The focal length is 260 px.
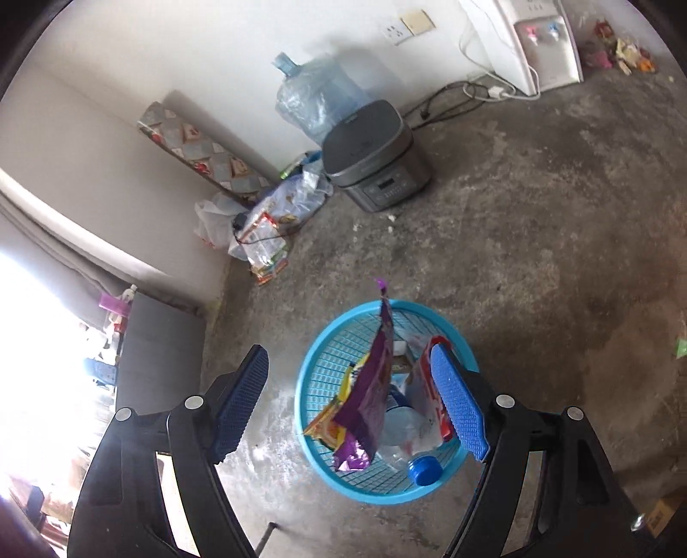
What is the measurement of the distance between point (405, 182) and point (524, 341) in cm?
46.3

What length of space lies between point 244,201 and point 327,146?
0.707 meters

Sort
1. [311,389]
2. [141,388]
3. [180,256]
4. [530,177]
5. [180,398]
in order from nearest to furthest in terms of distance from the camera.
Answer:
1. [311,389]
2. [530,177]
3. [141,388]
4. [180,398]
5. [180,256]

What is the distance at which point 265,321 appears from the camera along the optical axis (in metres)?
0.856

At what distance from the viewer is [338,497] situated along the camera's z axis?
1.470 feet

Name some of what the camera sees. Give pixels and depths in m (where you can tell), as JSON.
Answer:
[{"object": "basket", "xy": [347, 317], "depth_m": 0.396}, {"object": "red-and-white wrapper", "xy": [423, 382]}, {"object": "blue cap", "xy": [425, 470]}, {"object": "purple bag", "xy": [378, 386]}]

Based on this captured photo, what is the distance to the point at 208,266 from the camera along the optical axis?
1149 mm

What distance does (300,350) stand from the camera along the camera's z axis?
69.9cm

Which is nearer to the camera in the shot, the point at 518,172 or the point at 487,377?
the point at 487,377

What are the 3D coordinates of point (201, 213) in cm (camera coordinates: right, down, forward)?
(-70.1, -31.5, 105.2)

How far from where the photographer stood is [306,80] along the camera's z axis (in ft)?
2.110

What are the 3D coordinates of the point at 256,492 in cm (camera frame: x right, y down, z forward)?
(-29.4, 64.9, 57.7)

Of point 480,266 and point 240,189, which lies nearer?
point 480,266

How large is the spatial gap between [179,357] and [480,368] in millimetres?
1190

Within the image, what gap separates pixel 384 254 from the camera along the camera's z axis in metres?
0.653

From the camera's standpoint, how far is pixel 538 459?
273 millimetres

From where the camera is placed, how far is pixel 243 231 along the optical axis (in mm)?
1011

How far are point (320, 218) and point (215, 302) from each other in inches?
28.84
